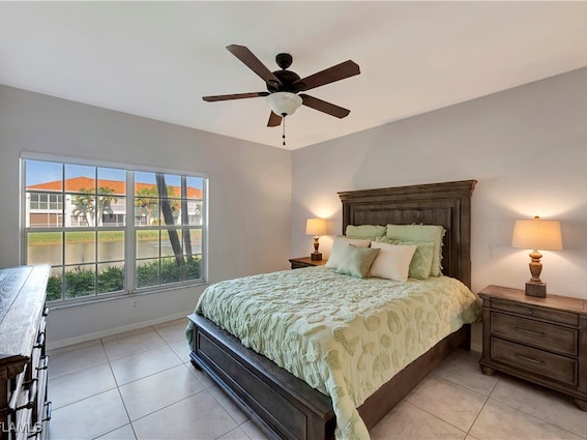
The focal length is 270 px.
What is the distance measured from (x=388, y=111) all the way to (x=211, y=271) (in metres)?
3.35

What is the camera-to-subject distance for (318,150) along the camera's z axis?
468 cm

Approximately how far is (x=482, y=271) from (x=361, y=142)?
91.4 inches

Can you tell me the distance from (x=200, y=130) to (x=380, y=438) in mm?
4078

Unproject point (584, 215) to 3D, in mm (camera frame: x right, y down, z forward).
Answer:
(2522, -36, 2236)

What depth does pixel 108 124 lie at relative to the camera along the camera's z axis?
332 cm

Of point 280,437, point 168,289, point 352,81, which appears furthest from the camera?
point 168,289

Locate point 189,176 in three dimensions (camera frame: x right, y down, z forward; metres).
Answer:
(-1.52, -0.64, 4.01)

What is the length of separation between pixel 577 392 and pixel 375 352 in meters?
1.70

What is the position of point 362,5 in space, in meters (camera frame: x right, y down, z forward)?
(0.44, -1.34, 1.66)

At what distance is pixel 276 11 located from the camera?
5.66ft

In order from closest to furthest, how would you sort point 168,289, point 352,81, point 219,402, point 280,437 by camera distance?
point 280,437, point 219,402, point 352,81, point 168,289

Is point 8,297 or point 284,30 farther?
point 284,30

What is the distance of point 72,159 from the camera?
3.11 metres

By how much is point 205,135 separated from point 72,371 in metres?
3.16

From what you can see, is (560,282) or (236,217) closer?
(560,282)

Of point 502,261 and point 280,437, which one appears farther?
point 502,261

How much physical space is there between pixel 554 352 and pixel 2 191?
5179mm

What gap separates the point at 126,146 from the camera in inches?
136

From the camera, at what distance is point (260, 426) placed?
70.2 inches

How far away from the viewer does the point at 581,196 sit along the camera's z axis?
2.25m

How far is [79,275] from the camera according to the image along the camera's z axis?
3252 mm

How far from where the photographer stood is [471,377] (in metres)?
2.35
